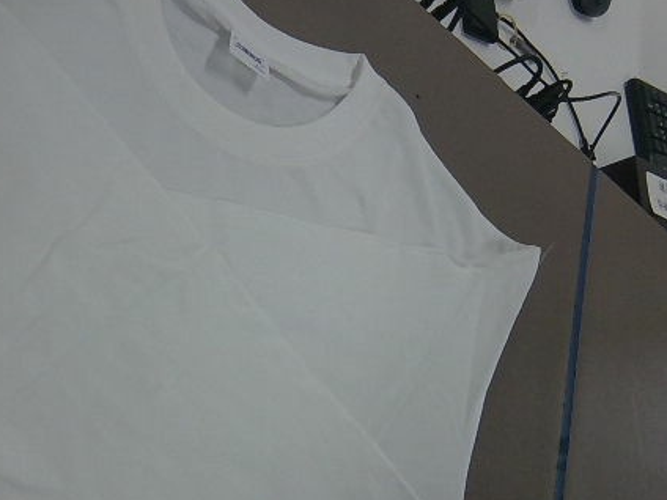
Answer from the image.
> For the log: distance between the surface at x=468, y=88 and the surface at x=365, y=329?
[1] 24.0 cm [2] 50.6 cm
[1]
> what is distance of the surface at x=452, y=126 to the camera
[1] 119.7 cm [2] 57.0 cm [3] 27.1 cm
[2]
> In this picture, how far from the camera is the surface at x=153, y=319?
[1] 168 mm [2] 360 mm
[2]
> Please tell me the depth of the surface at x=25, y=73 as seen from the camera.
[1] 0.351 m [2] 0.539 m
[1]
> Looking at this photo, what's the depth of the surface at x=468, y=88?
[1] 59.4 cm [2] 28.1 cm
[1]
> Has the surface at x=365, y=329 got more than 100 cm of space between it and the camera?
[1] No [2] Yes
[1]
